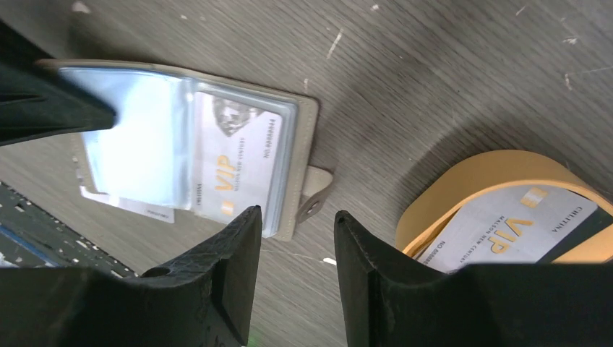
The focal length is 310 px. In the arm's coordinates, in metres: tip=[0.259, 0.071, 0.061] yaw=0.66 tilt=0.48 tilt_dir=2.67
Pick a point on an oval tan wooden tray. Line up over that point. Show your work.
Oval tan wooden tray: at (494, 170)
Where the gripper would land: (315, 173)
Offset right in the image: about 0.087 m
Offset up in the image: about 0.024 m
Image right, in the arm's axes = (cos(yaw), sin(yaw)) = (cos(0.66), sin(0.66)) = (0.790, 0.613)
Image up, in the arm's axes = (-sin(yaw), cos(yaw)) = (-0.613, 0.790)
Move = offset right * image right + offset up * image up = 0.087 * (0.790, 0.613) + 0.024 * (-0.613, 0.790) = (0.054, 0.072) m
New position = tip + move = (0.259, 0.071) + (0.054, 0.072) = (0.313, 0.143) m
Length of the move = sqrt(0.054^2 + 0.072^2) = 0.090 m
Already lined up (within 0.02 m)? 0.090 >= 0.02, so no
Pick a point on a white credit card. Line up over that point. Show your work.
White credit card: at (509, 225)
Where the gripper would land: (315, 173)
Offset right in the image: about 0.110 m
Offset up in the image: about -0.016 m
Image right, in the arm's axes = (cos(yaw), sin(yaw)) = (cos(0.66), sin(0.66)) = (0.790, 0.613)
Image up, in the arm's axes = (-sin(yaw), cos(yaw)) = (-0.613, 0.790)
Move = offset right * image right + offset up * image up = 0.110 * (0.790, 0.613) + (-0.016) * (-0.613, 0.790) = (0.097, 0.055) m
New position = tip + move = (0.259, 0.071) + (0.097, 0.055) = (0.356, 0.126) m
Length of the move = sqrt(0.097^2 + 0.055^2) = 0.112 m
Already lined up (within 0.02 m)? 0.112 >= 0.02, so no
